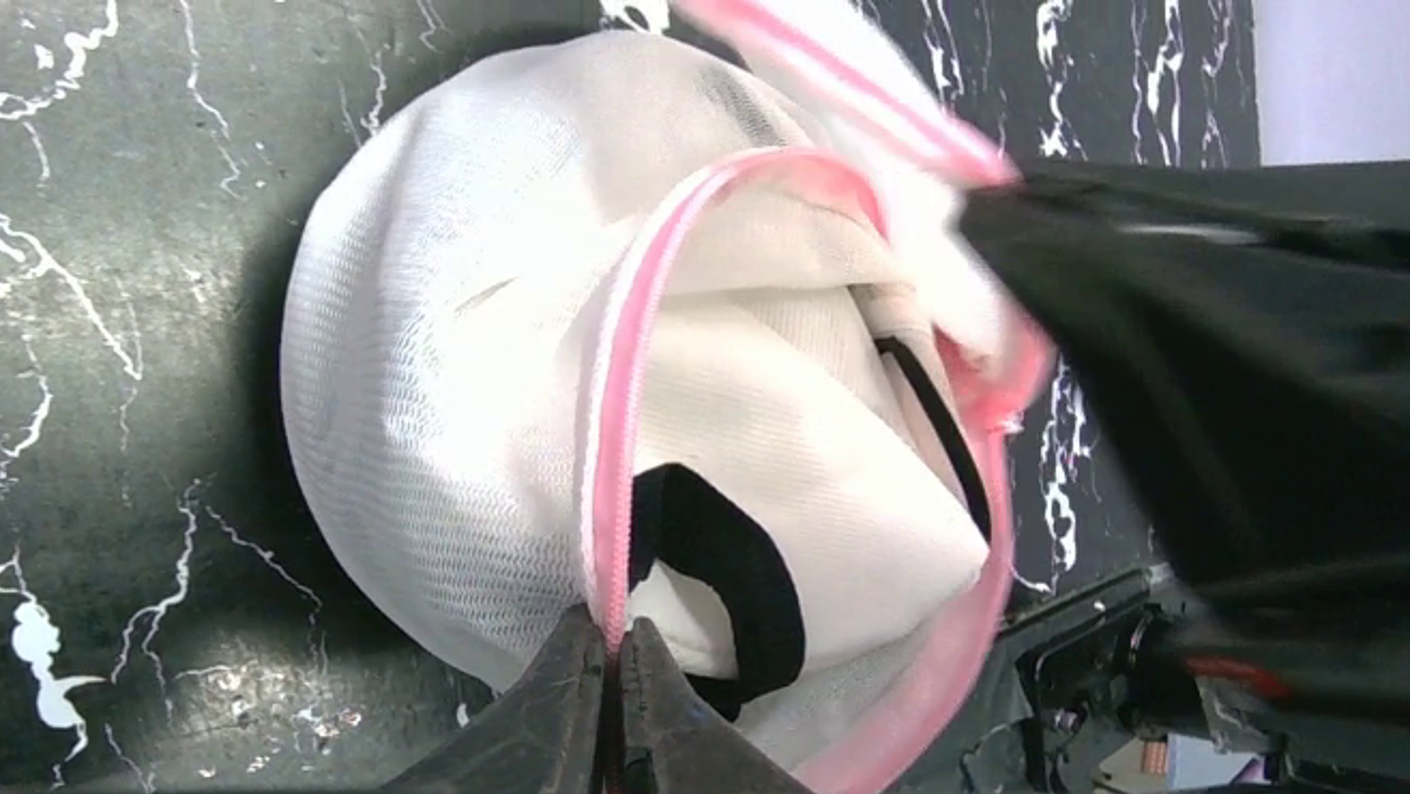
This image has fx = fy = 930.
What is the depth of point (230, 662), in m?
0.222
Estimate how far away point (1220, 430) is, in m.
0.135
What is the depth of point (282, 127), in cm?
22.7
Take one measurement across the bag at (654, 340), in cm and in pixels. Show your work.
Physical size: about 17.1 cm
Endpoints: (307, 231), (1001, 450)
Size in pixels = sqrt((1001 - 307)^2 + (450 - 231)^2) = 728 px
